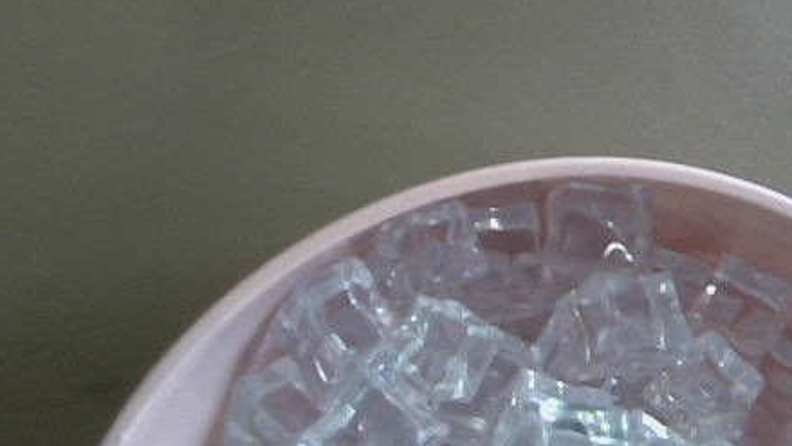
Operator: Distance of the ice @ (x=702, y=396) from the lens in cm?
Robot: 20.4
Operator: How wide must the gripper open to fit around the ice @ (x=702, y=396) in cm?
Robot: 2.4
